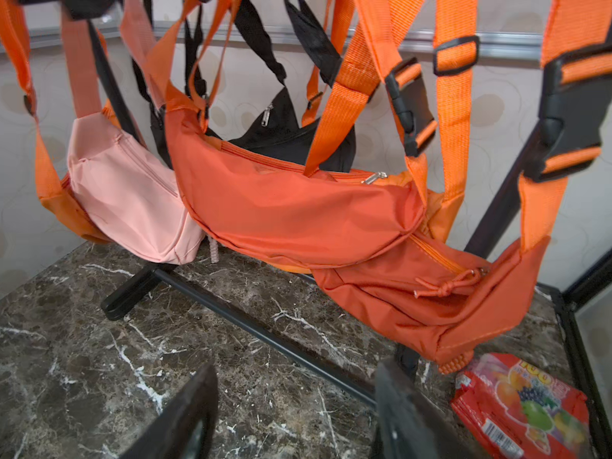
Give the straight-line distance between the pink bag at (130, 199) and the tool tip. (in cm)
Approximately 42.4 centimeters
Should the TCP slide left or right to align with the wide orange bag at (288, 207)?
Left
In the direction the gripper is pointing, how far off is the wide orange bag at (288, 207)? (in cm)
Approximately 18.7 centimeters
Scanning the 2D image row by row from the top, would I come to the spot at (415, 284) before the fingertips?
Yes
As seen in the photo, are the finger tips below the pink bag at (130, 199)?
Yes
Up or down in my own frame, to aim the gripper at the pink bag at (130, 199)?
Down
